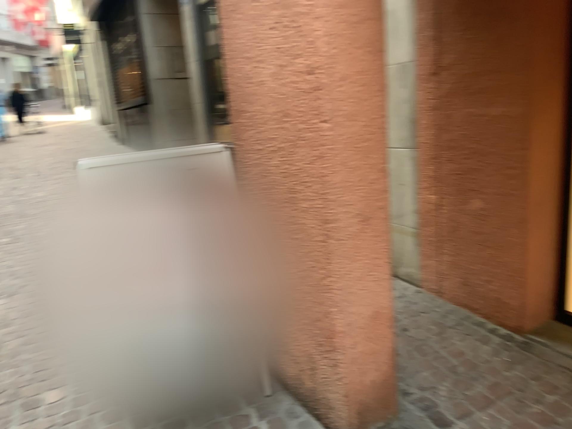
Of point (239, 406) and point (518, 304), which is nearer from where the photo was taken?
point (239, 406)

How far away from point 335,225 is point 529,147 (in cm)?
120

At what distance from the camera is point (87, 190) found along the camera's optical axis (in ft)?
6.31

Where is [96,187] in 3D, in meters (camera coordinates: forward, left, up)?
(1.93, 0.75, 0.11)

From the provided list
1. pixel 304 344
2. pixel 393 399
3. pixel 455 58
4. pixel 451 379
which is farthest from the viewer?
pixel 455 58

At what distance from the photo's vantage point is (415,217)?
9.41 feet

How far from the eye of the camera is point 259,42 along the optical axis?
5.65 ft

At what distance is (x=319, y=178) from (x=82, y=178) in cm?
99

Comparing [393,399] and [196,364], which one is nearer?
[393,399]

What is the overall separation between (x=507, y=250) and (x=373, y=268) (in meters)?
0.98

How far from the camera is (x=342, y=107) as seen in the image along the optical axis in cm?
163

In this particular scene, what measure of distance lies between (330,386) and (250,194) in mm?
837

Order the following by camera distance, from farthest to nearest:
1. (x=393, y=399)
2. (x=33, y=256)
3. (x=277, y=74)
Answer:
1. (x=33, y=256)
2. (x=393, y=399)
3. (x=277, y=74)

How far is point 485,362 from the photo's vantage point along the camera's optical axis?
2.26m

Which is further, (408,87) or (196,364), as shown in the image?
(408,87)

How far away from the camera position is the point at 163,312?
2.02 meters

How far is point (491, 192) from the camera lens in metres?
2.40

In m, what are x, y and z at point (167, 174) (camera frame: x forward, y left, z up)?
(2.06, 0.49, 0.18)

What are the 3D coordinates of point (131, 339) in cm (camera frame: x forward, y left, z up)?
(197, 62, -52)

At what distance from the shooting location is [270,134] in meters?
1.78

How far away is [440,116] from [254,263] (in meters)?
1.31

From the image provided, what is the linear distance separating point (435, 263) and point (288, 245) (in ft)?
4.33

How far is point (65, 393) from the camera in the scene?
229 centimetres
